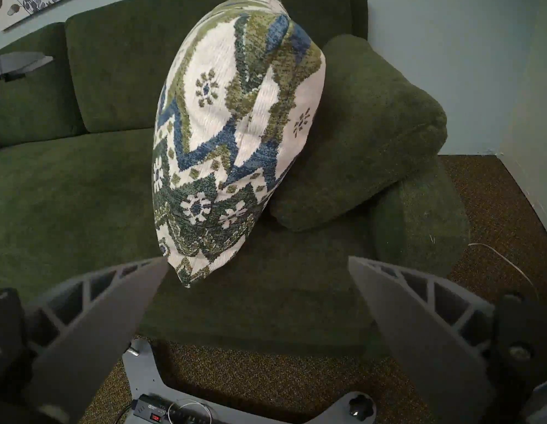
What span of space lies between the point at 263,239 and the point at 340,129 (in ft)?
0.767

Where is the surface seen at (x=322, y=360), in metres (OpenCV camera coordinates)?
(0.152, 0.458, 0.821)

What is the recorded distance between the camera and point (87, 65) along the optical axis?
80.1 centimetres

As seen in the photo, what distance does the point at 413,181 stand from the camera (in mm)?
402

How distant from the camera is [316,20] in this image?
668 millimetres

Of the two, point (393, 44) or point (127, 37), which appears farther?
point (393, 44)

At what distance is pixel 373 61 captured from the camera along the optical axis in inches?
16.56

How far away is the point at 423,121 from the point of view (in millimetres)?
308

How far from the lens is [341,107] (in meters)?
0.377

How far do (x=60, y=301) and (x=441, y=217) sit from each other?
413 mm

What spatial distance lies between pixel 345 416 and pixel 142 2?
1329mm

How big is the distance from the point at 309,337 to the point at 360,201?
1.083 ft

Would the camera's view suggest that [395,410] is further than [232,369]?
No

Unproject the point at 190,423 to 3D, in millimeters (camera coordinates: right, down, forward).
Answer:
(-201, 530, 607)

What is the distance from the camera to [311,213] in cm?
41.6

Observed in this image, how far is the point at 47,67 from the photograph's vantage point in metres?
0.802

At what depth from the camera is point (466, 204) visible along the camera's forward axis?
1.164m

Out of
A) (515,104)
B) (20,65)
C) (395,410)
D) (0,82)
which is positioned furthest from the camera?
(515,104)

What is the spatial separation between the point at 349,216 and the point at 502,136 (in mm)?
1399

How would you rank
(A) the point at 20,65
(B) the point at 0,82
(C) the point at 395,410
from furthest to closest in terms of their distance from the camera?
1. (B) the point at 0,82
2. (C) the point at 395,410
3. (A) the point at 20,65

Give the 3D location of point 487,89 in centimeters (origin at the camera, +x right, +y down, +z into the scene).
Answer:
(102.0, -56.3, 110.0)

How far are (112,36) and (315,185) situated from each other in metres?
0.877
